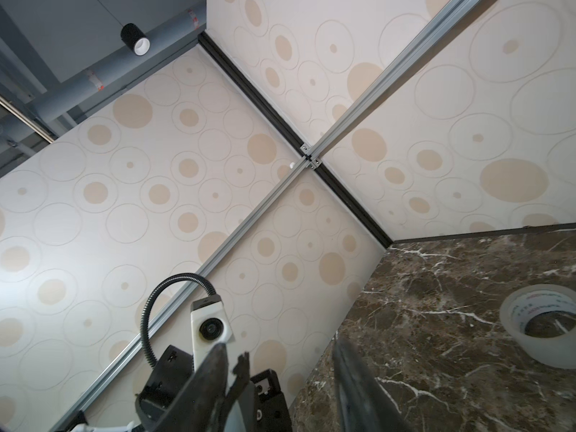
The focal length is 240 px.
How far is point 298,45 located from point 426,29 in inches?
12.36

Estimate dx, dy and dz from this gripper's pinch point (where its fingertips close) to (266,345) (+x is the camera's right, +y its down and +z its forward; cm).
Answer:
(-6.2, 31.9, 64.5)

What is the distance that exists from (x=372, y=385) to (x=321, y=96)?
70.4 centimetres

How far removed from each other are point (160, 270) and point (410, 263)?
0.720 m

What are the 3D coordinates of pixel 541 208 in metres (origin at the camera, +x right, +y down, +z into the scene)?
(0.514, -0.015, 0.502)

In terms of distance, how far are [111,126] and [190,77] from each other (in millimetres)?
286

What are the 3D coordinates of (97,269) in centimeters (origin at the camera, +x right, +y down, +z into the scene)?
(-50.3, 13.3, 62.5)

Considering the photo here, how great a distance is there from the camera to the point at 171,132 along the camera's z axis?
744mm

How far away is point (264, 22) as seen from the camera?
0.632m

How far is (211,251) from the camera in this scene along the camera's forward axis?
0.731 meters

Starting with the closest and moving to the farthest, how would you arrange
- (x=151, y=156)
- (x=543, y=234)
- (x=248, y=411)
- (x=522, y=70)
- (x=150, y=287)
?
1. (x=248, y=411)
2. (x=522, y=70)
3. (x=543, y=234)
4. (x=150, y=287)
5. (x=151, y=156)

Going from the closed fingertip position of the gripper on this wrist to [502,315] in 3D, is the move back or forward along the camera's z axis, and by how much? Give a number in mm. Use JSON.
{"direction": "forward", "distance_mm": 295}

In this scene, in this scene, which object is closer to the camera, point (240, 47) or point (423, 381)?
point (423, 381)

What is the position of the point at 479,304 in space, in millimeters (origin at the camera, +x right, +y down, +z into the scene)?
(371, 161, 480)

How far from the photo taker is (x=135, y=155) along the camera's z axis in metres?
0.697

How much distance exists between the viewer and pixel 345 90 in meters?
0.614

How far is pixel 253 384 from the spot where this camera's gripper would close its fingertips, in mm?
171

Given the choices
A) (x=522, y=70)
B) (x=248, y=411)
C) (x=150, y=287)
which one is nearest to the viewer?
(x=248, y=411)

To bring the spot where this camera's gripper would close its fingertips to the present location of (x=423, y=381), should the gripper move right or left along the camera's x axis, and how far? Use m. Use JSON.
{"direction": "right", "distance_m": 0.254}

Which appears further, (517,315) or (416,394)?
(416,394)

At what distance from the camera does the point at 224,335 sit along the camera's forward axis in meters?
0.221

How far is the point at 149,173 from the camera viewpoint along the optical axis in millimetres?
704

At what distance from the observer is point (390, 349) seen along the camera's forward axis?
1.830ft

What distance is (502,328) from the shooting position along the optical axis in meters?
0.420

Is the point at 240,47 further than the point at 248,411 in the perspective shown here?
Yes

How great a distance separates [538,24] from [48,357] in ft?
3.627

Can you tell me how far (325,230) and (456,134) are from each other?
46.6cm
